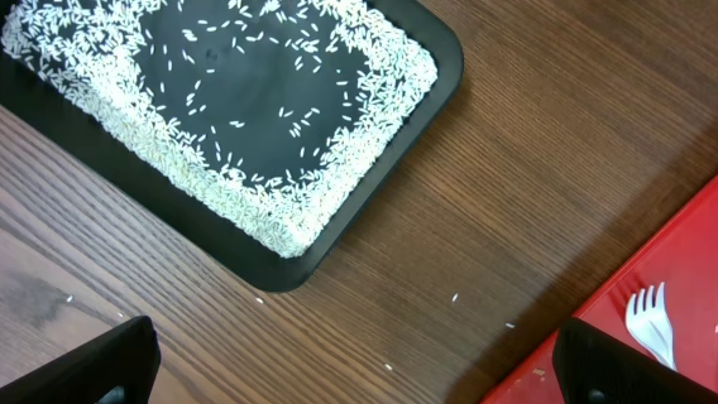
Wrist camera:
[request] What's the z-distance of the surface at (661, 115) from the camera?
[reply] Roughly 0.251 m
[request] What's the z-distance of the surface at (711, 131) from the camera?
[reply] Roughly 0.251 m
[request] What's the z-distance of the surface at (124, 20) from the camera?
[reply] Roughly 0.258 m
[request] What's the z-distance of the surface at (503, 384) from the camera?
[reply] Roughly 0.297 m
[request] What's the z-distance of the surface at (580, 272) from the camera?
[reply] Roughly 0.277 m
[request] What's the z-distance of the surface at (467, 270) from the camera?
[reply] Roughly 0.283 m
